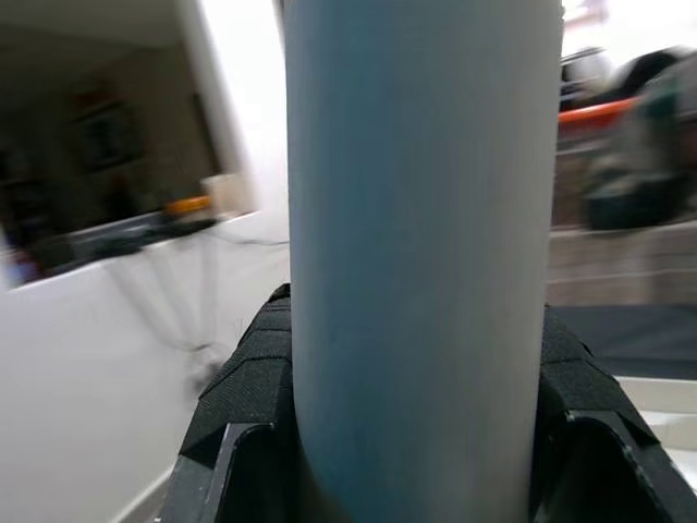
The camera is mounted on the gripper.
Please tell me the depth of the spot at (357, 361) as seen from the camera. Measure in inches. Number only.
2.2

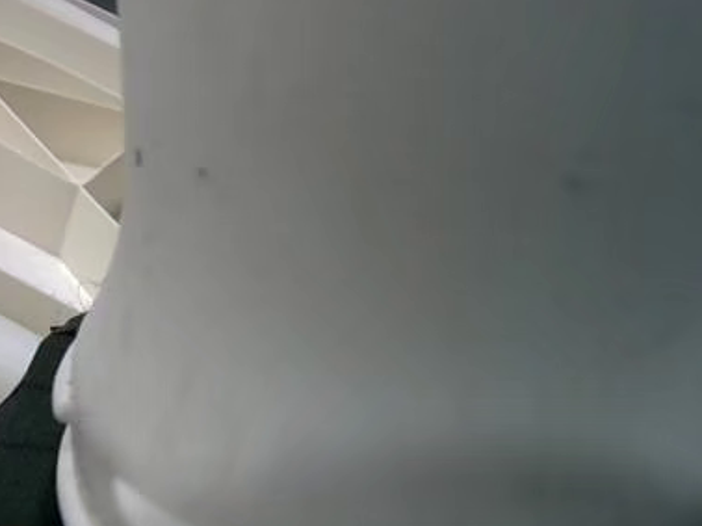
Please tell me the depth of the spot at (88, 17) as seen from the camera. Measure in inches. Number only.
18.5

